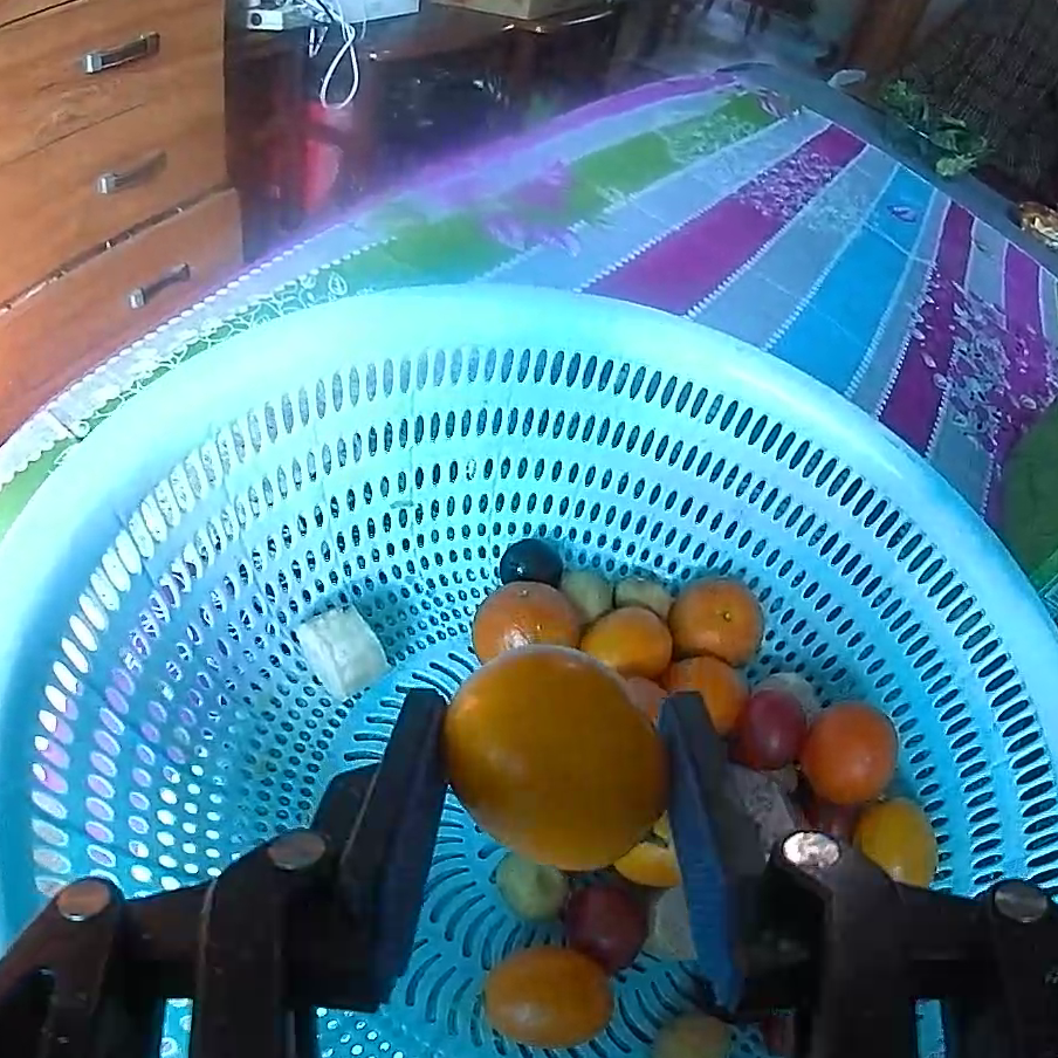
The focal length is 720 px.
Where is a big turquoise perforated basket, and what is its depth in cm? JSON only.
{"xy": [135, 720], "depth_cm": 17.5}
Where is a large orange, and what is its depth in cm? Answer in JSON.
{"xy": [551, 757], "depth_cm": 9.8}
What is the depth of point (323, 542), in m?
0.247
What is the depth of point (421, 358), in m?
0.238
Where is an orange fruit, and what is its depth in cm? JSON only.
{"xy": [714, 615], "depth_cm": 28.5}
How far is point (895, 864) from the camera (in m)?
0.215
